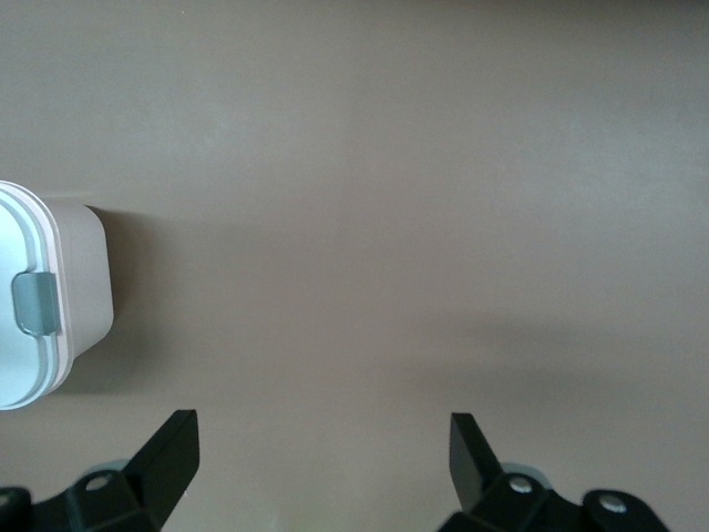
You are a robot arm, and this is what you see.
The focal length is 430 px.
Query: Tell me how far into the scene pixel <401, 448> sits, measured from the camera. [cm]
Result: Looking through the camera, pixel <401, 448> is about 61.9 centimetres away.
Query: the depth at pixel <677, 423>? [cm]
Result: Along the camera's viewing axis, pixel <677, 423> is 61.3 centimetres out.
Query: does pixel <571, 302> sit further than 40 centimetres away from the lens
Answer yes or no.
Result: yes
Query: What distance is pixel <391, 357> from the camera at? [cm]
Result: From the look of it, pixel <391, 357> is 60.0 centimetres from the camera.
